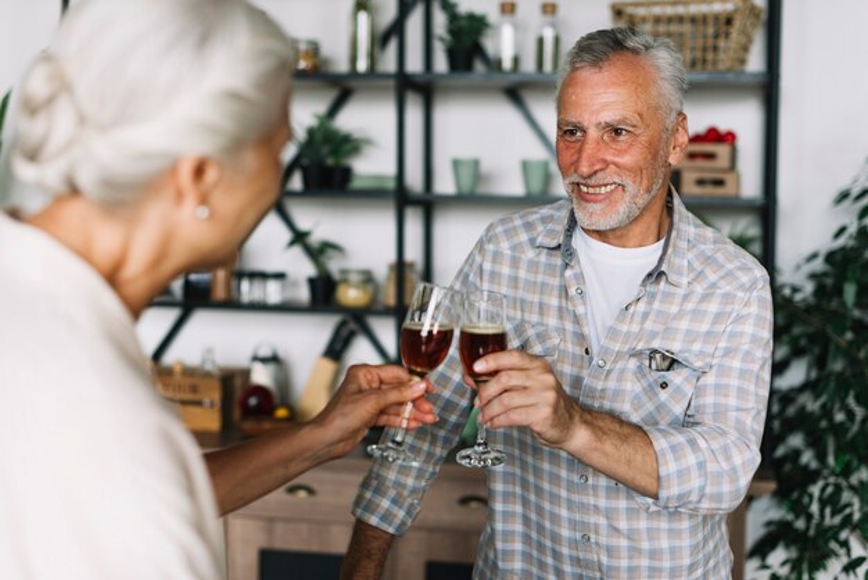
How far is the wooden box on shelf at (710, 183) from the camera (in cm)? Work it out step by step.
Edges: (672, 180), (739, 181)
Actual span ≈ 23.6 cm
Span in pixels = sqrt((739 - 672)^2 + (181 - 180)^2) = 67 px
Focal length ≈ 1020 px
Depth = focal length * actual span / span in pixels = 1020 * 23.6 / 67 = 359.3 cm
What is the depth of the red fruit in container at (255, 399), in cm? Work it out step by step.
Edges: (239, 400), (274, 400)
Actual span ≈ 13.1 cm
Span in pixels = 274 - 239 = 35 px
Depth = focal length * actual span / span in pixels = 1020 * 13.1 / 35 = 381.8 cm
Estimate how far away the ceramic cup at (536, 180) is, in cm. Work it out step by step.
Edges: (536, 159), (536, 196)
Actual span ≈ 13.8 cm
Span in pixels = 196 - 159 = 37 px
Depth = focal length * actual span / span in pixels = 1020 * 13.8 / 37 = 380.4 cm
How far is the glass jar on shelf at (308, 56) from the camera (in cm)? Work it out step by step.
Edges: (307, 39), (307, 72)
Actual span ≈ 12.5 cm
Span in pixels = 72 - 39 = 33 px
Depth = focal length * actual span / span in pixels = 1020 * 12.5 / 33 = 386.4 cm
